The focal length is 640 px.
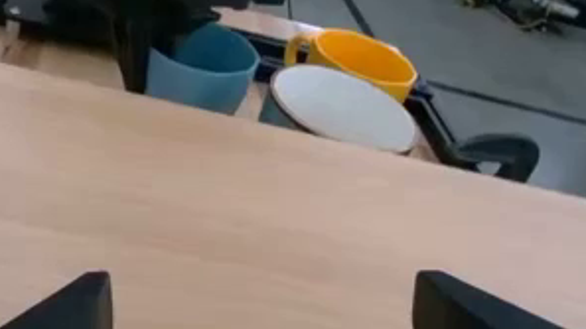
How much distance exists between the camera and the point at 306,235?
235 mm

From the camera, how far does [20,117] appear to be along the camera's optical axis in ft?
0.75

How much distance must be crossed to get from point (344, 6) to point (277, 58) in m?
2.88

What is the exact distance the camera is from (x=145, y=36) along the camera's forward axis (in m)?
0.40

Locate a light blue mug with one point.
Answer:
(200,69)

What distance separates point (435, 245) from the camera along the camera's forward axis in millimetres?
259

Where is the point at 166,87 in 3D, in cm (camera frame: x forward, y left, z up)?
(41.7, 8.4, 5.1)

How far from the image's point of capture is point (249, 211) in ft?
0.77

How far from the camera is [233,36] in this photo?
45.6 cm

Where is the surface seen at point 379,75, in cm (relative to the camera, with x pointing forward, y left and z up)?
(55.0, -7.0, 7.4)

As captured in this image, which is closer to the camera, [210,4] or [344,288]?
[344,288]

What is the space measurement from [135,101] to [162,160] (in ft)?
0.13

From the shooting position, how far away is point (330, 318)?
207 mm

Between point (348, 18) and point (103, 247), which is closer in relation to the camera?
point (103, 247)

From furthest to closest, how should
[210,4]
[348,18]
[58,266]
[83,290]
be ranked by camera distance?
[348,18] > [210,4] > [58,266] > [83,290]

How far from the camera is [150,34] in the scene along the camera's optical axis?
0.41 metres

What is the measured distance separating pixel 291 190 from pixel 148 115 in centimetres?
6.6

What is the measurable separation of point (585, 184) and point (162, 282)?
2841 millimetres
